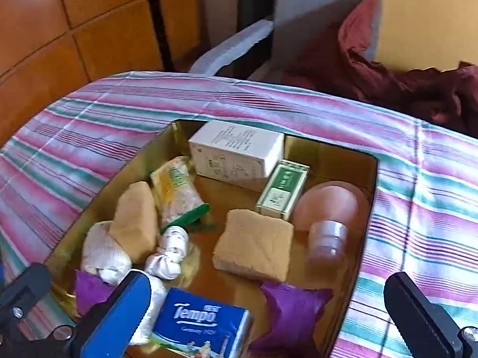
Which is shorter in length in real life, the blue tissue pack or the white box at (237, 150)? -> The blue tissue pack
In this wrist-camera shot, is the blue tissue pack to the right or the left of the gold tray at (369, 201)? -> Left
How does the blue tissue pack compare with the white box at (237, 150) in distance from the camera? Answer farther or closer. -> Closer
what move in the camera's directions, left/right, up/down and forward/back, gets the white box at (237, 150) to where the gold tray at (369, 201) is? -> Right by 128 millimetres, down by 52 millimetres, back by 39 millimetres
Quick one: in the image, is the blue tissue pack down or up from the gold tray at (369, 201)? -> Down
